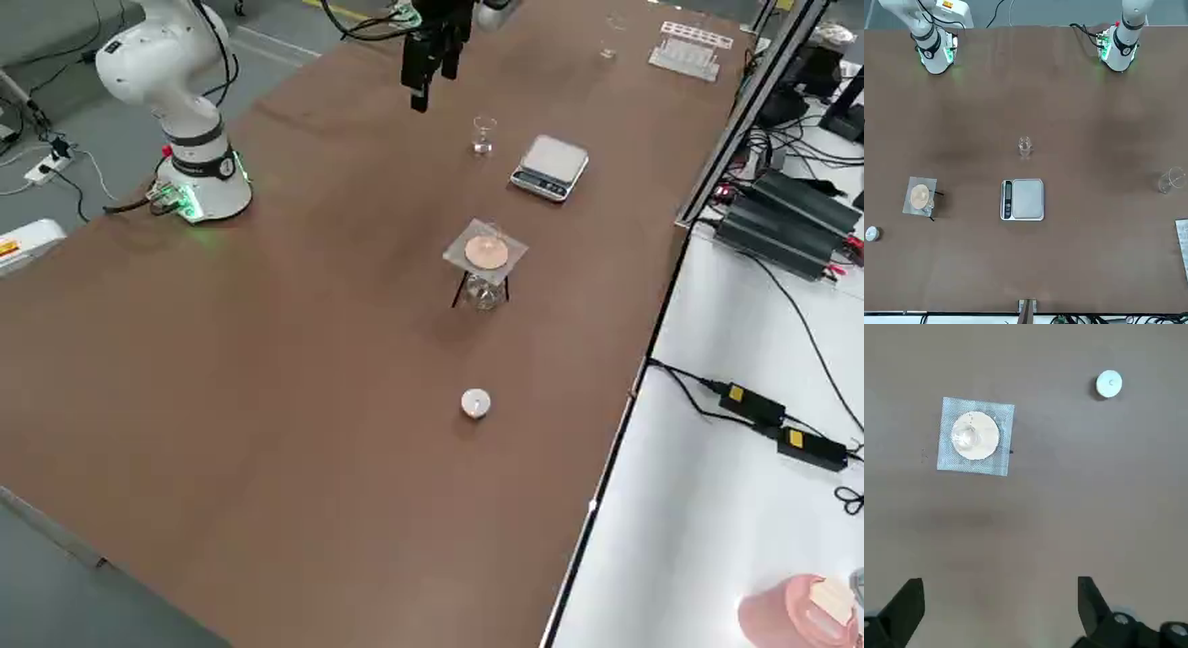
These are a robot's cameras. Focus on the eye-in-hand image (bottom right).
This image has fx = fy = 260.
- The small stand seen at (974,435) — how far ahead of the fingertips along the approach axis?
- 31.3 cm
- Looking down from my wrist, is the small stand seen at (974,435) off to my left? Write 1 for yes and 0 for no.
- 1
